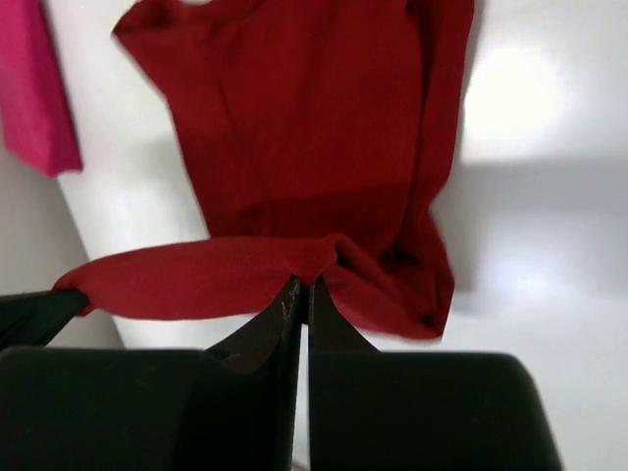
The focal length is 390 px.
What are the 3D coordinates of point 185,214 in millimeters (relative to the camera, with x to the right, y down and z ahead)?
(-150, -20, 420)

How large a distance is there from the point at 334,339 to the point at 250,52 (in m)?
0.248

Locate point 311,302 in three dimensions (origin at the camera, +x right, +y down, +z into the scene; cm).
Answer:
(-0.3, 2.0, 11.2)

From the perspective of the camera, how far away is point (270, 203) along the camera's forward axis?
0.308m

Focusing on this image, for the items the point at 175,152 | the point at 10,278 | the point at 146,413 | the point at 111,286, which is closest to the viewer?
the point at 146,413

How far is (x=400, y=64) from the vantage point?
217 millimetres

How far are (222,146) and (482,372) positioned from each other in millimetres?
317

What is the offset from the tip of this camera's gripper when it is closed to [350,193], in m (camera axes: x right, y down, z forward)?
(0.025, -0.046, 0.114)

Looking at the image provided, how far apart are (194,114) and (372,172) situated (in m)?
0.173

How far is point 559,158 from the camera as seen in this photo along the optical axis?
0.637 feet

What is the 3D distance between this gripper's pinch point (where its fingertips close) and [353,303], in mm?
50

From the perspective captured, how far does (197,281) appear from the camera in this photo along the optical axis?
0.193 meters

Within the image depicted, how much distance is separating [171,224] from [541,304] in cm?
38.1

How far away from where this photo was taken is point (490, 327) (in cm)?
25.1

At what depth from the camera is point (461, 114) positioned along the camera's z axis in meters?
0.215

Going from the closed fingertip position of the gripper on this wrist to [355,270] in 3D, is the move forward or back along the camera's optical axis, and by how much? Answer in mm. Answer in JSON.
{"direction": "forward", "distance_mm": 42}

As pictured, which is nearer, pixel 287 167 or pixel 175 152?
pixel 287 167

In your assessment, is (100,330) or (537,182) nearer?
(537,182)

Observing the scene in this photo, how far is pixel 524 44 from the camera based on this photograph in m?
0.186

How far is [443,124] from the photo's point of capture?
218 millimetres

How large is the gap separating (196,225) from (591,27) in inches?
14.34

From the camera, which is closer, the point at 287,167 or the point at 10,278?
the point at 287,167

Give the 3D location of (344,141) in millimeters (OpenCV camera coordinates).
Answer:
(14, -59, 252)

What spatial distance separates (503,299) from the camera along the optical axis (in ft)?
0.784

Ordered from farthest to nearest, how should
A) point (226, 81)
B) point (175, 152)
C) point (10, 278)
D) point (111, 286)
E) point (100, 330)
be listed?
point (100, 330), point (10, 278), point (175, 152), point (226, 81), point (111, 286)

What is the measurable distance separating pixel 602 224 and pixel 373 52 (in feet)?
0.505

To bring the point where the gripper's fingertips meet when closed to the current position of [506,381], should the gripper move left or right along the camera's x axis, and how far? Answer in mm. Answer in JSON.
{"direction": "right", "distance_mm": 21}
